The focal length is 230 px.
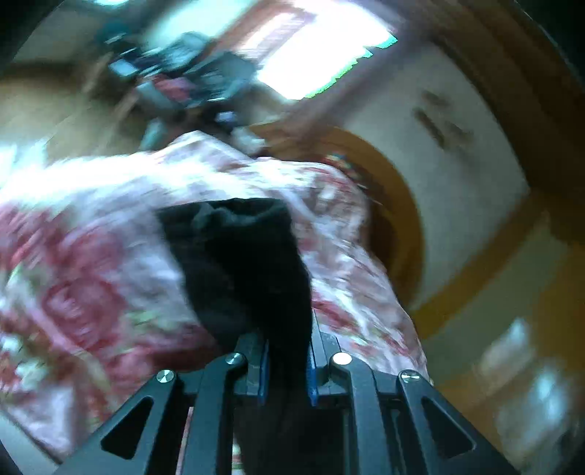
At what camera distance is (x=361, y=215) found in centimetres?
147.4

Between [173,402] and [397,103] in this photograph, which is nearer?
[173,402]

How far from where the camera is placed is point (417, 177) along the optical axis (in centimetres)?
165.3

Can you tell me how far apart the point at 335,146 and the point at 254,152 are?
2.111 feet

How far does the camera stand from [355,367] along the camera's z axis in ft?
0.216

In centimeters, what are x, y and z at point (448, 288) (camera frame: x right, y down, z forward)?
(166.3, 34.1, 190.5)

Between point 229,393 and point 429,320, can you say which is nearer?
point 229,393

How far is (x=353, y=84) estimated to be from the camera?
4.485 feet

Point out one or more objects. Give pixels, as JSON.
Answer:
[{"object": "pants", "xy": [241, 263]}]

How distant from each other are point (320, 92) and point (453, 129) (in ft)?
3.975

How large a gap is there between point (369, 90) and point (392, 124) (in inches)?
13.85

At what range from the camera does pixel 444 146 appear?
58.38 inches

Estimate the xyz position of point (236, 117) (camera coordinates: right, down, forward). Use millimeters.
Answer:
(-441, -1168, 1621)

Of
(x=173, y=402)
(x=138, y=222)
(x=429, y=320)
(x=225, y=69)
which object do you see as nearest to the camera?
(x=173, y=402)

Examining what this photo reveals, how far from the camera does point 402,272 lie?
1.957 m

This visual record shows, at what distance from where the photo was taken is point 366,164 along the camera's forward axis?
1.649 m

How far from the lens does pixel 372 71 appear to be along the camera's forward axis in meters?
1.296

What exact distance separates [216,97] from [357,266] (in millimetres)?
1629
